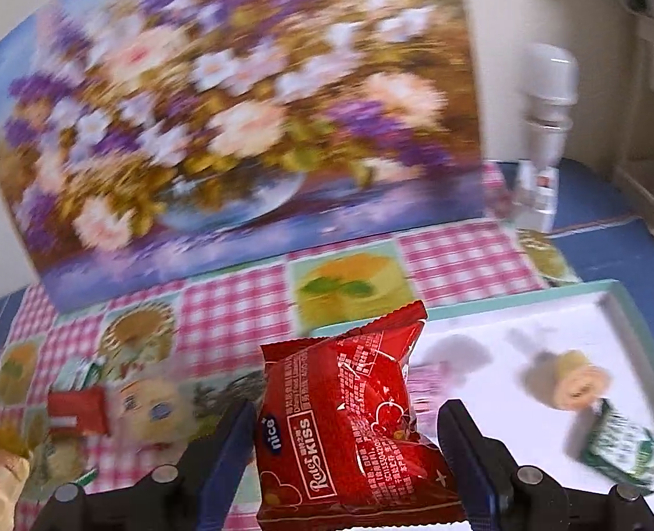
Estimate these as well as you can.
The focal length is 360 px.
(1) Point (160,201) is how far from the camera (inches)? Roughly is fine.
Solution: 14 in
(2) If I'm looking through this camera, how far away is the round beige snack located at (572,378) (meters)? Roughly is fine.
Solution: 0.20 m
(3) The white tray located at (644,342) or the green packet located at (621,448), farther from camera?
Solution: the white tray
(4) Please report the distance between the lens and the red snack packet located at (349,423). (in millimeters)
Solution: 92 mm
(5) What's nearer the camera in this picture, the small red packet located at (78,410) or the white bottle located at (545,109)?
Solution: the white bottle
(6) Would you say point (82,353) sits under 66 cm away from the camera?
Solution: yep
